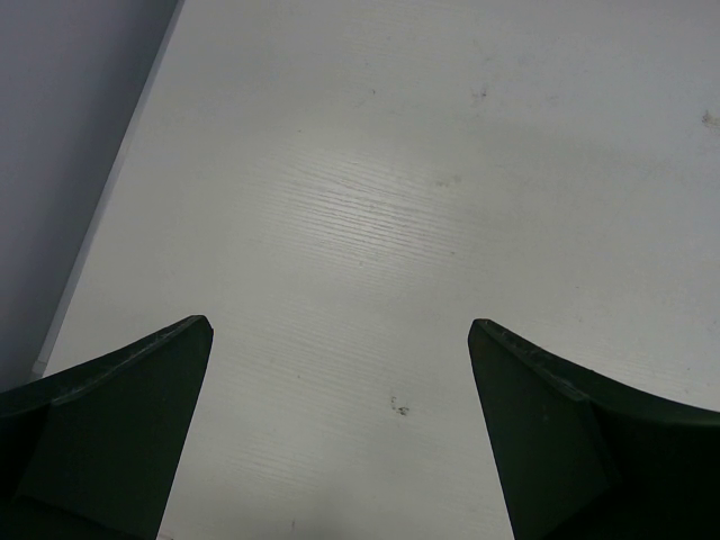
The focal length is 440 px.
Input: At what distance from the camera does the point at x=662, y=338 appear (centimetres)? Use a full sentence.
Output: From the lens, the point at x=662, y=338 is about 33.6 centimeters away.
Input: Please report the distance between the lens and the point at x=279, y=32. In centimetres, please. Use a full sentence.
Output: The picture puts the point at x=279, y=32 at a depth of 38.8 centimeters.
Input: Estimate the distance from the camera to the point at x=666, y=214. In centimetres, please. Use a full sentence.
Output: From the viewpoint of this photo, the point at x=666, y=214 is 35.2 centimeters away.
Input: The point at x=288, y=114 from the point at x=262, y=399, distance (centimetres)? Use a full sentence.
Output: The distance of the point at x=288, y=114 from the point at x=262, y=399 is about 23.7 centimeters.
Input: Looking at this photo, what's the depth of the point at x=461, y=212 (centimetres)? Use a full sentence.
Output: In camera coordinates, the point at x=461, y=212 has a depth of 35.7 centimeters.
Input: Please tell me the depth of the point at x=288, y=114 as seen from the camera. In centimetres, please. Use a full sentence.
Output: The point at x=288, y=114 sits 37.5 centimeters from the camera.
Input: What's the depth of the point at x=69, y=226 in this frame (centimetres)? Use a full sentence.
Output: The distance from the camera to the point at x=69, y=226 comes out to 38.1 centimeters.
